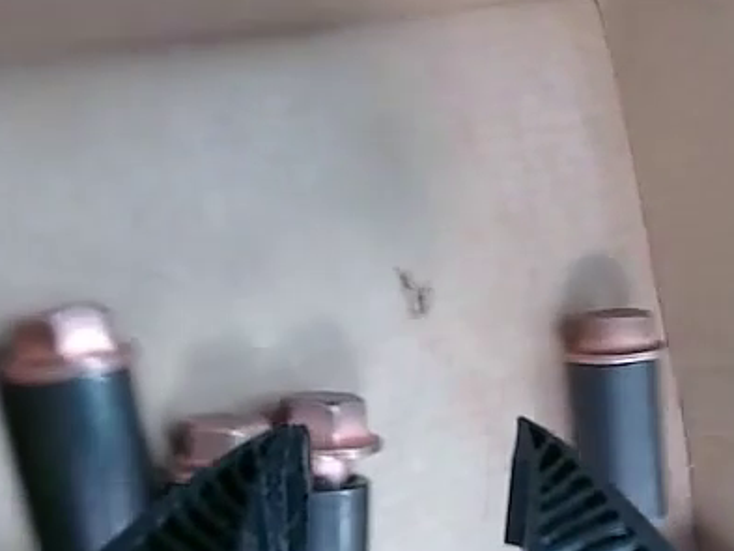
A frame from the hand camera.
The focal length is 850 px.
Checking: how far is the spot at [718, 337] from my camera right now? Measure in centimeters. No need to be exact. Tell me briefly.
Its depth is about 22 centimeters.
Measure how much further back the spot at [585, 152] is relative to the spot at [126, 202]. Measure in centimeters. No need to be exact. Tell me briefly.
About 5 centimeters further away.
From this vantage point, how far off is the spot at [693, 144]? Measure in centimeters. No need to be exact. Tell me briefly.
Somewhere near 21 centimeters.
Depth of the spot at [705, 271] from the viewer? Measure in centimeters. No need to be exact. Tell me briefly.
I'd estimate 22 centimeters.
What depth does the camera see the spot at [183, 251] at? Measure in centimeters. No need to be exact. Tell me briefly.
Depth: 17 centimeters.
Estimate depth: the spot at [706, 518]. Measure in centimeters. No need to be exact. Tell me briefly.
About 23 centimeters.
